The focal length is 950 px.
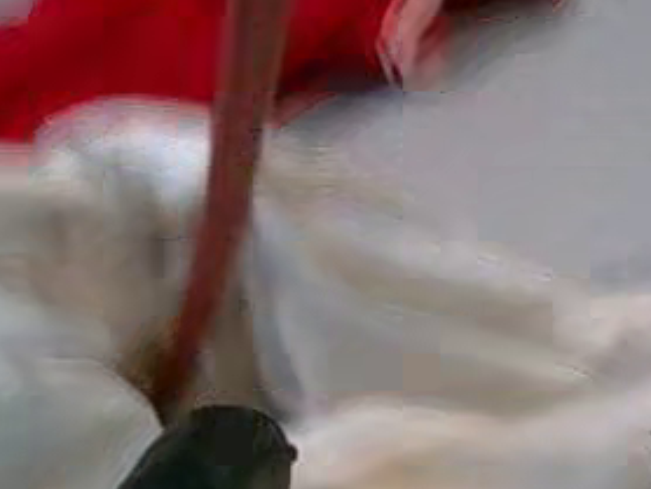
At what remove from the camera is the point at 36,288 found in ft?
0.464

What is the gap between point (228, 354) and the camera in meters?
0.148

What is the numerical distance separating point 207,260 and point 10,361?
0.029 m

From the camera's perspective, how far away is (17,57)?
33.8 cm

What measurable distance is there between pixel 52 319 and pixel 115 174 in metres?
0.024

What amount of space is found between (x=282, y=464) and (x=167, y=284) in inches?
2.73

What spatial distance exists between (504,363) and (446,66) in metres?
0.215

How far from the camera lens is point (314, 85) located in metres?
0.354

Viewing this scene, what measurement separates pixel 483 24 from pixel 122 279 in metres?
0.270

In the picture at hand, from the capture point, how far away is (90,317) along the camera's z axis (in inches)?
5.59

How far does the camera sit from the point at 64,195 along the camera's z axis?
0.143 meters

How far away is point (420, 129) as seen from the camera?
0.314m

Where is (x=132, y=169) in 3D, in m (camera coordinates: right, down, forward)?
(-0.029, -0.011, 0.145)

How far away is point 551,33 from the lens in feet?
1.181

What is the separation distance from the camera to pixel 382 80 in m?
0.354

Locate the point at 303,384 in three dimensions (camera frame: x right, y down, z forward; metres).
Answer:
(-0.003, 0.022, 0.148)

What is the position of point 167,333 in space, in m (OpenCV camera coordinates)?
(-0.024, 0.014, 0.146)
